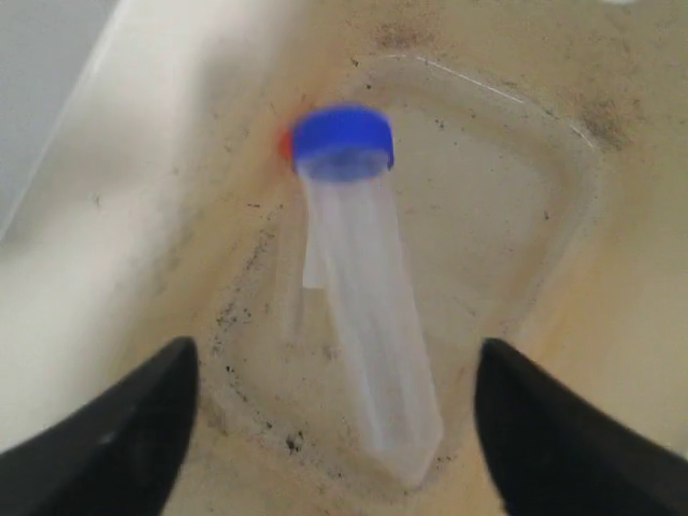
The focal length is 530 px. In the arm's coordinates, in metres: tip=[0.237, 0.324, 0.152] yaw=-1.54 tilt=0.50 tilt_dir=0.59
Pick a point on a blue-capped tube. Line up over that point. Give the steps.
Blue-capped tube: at (366, 324)
Spot straight below the gripper: (420, 318)
Offset right in the picture ≈ -0.027 m
Offset up in the picture ≈ -0.003 m
Picture right, in the arm's axes = (cos(yaw), sin(yaw)) = (cos(-1.54), sin(-1.54)) = (0.031, -1.000)
Picture up, in the arm's axes = (-sin(yaw), cos(yaw)) = (1.000, 0.031)
Move = offset right × picture right + offset up × picture up = -0.027 × (0.031, -1.000) + (-0.003) × (1.000, 0.031) = (-0.004, 0.027) m
Target = tip + move = (0.237, 0.324) + (-0.004, 0.027) = (0.233, 0.351) m
Distance to move = √((-0.004)² + 0.027²) = 0.027 m
Lined up already (within 0.02 m)? 0.027 ≥ 0.02, so no
